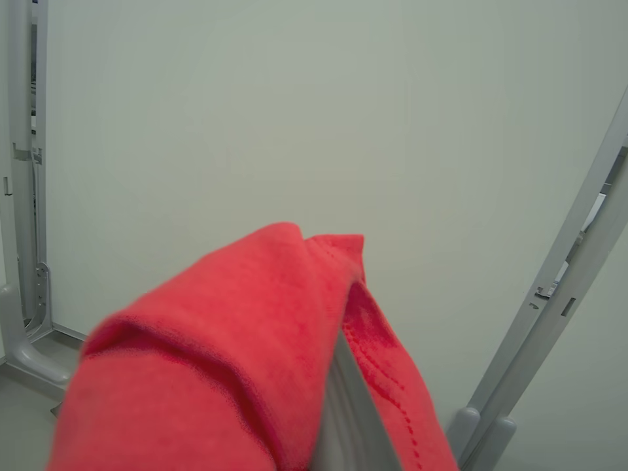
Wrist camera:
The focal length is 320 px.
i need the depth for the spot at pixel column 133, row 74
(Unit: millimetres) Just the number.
536
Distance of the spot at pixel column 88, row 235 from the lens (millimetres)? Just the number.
648
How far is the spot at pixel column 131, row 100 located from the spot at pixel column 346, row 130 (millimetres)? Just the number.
395
